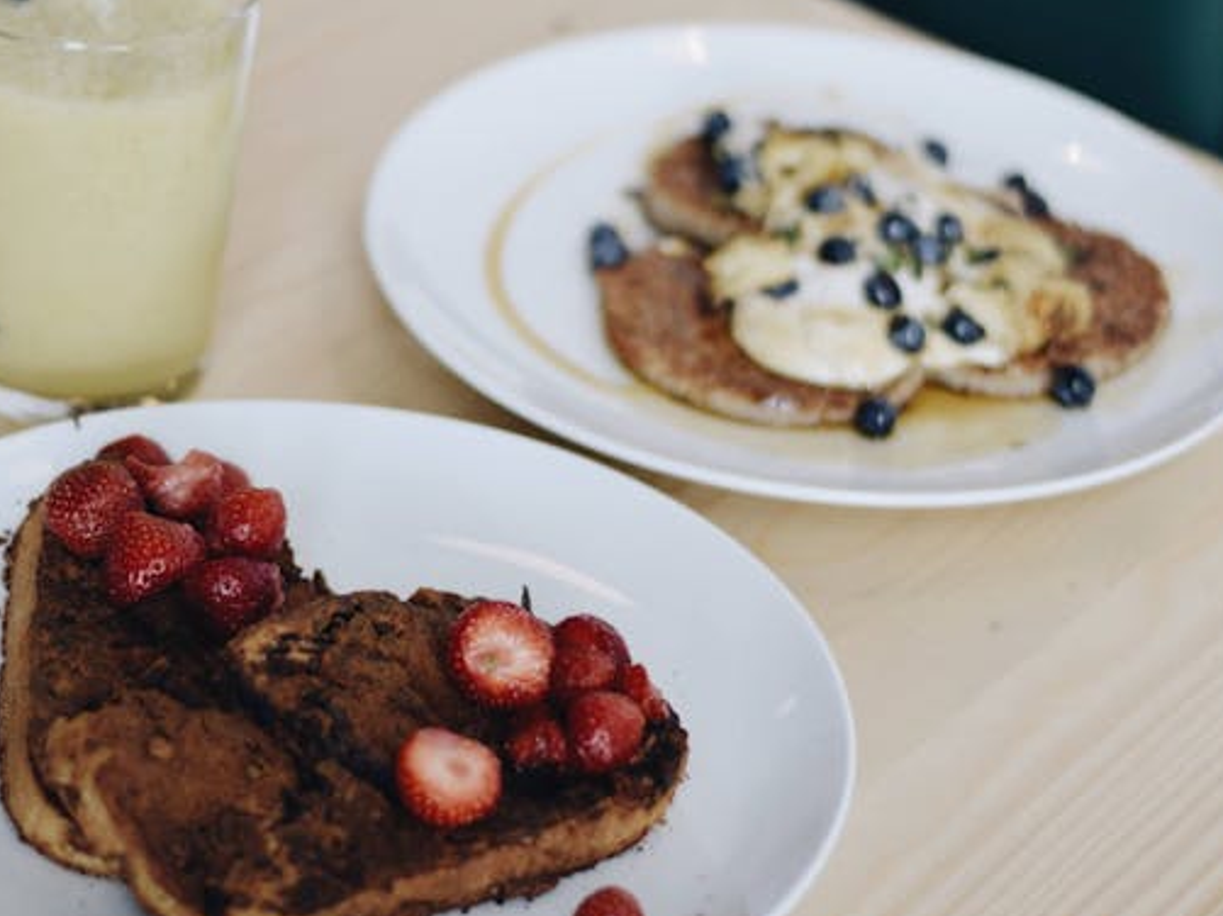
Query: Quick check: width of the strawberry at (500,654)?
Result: 2.5 centimetres.
